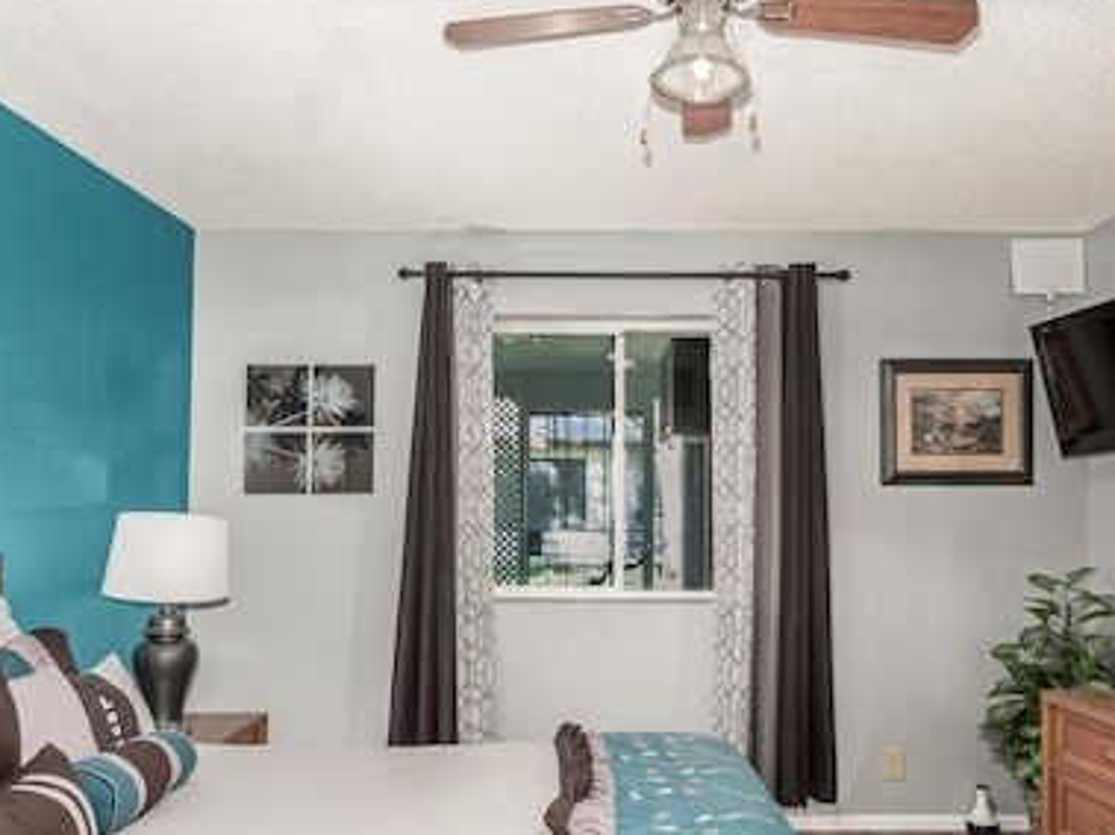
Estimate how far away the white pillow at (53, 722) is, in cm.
216.2
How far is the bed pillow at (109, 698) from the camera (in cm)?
241.0
